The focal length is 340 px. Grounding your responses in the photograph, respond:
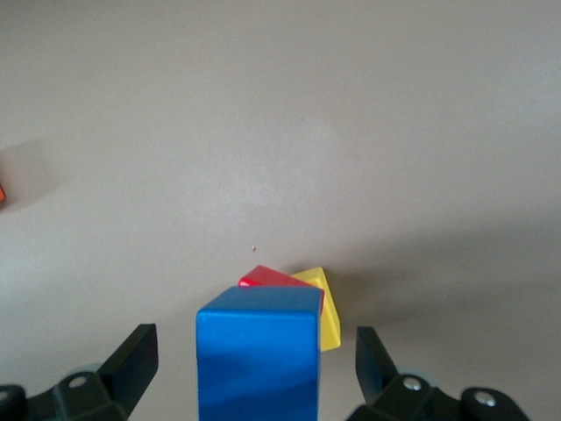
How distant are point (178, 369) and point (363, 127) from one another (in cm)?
26.0

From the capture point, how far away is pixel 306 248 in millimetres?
280

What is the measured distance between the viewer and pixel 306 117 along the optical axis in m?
0.280

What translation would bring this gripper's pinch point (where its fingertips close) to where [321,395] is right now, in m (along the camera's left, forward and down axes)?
(-0.042, 0.113, 0.091)

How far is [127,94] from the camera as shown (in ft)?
0.999

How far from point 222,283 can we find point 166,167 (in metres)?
0.113

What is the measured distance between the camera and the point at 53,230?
315mm

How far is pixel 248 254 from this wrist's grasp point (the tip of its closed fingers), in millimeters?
127

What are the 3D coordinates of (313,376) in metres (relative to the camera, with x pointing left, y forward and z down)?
(-0.012, 0.132, 0.064)

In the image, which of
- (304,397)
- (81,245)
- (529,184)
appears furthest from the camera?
(81,245)

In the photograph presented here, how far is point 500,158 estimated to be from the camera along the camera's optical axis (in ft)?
0.847

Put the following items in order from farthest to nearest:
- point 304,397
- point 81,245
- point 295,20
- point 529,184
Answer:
point 81,245, point 295,20, point 529,184, point 304,397

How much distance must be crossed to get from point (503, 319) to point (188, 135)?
29.5cm

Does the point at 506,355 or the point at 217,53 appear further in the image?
the point at 217,53

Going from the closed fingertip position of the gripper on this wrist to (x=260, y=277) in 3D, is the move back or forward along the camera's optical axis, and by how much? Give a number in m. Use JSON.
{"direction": "forward", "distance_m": 0.043}

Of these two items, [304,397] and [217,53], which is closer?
[304,397]

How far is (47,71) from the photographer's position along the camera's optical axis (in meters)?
0.317

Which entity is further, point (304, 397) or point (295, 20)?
point (295, 20)

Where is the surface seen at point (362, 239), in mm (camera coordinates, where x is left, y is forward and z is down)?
(-64, 273, 22)

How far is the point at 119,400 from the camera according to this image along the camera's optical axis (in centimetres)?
11.5

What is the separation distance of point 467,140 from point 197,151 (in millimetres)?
220

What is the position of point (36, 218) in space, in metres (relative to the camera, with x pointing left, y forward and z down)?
(0.233, 0.318, 0.007)

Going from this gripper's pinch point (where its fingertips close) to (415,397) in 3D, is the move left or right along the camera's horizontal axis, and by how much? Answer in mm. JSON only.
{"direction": "right", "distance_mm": 50}

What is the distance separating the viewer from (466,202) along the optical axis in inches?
10.30

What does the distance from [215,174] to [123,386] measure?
198 millimetres

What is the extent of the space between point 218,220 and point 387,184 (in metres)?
0.143

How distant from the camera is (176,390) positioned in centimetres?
29.5
